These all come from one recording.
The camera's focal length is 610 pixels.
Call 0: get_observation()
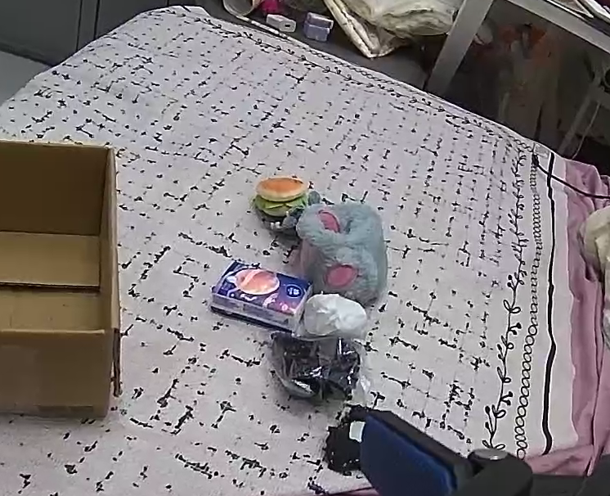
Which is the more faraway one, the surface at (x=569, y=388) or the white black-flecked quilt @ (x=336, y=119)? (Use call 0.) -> white black-flecked quilt @ (x=336, y=119)
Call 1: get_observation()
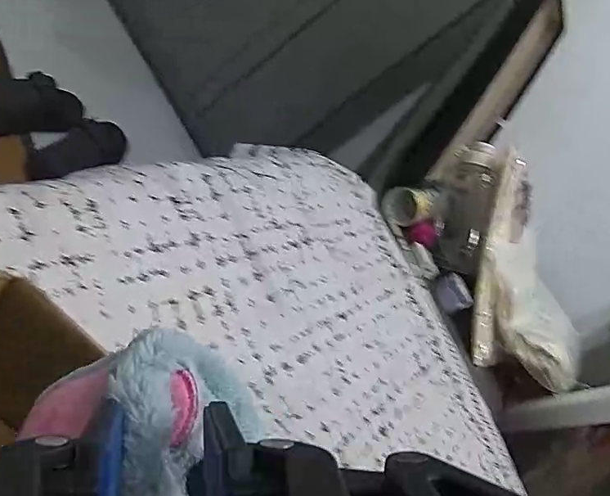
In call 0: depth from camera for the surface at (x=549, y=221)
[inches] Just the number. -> 29.1
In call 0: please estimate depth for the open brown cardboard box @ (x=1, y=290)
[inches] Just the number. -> 16.7
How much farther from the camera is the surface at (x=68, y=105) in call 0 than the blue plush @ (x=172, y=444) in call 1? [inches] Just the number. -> 19.6
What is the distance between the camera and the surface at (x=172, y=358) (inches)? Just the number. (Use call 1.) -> 6.0
